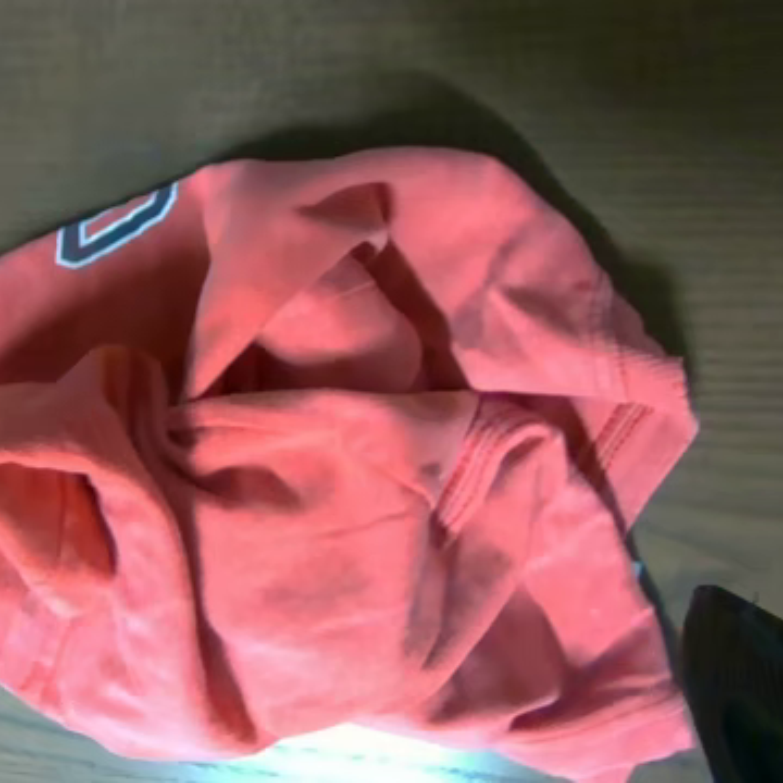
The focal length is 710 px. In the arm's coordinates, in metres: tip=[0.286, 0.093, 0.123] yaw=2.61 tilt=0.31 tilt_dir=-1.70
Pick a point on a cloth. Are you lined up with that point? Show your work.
Cloth: pixel (275, 431)
Spot straight below the gripper: (370, 478)
Gap right in the image ≈ -0.024 m
Gap up in the image ≈ 0.011 m
Image right, in the arm's axes = (cos(yaw), sin(yaw)) = (cos(2.61), sin(2.61)) = (-0.862, 0.507)
Image up, in the arm's axes = (-sin(yaw), cos(yaw)) = (-0.507, -0.862)
Move = gap right × image right + gap up × image up = -0.024 × (-0.862, 0.507) + 0.011 × (-0.507, -0.862) = (0.015, -0.022) m
Goal = tip + move = (0.286, 0.093) + (0.015, -0.022) = (0.301, 0.071) m
Length of the move = √(0.015² + (-0.022)²) = 0.027 m
Lined up (within 0.02 m)? 0.027 ≥ 0.02, so no
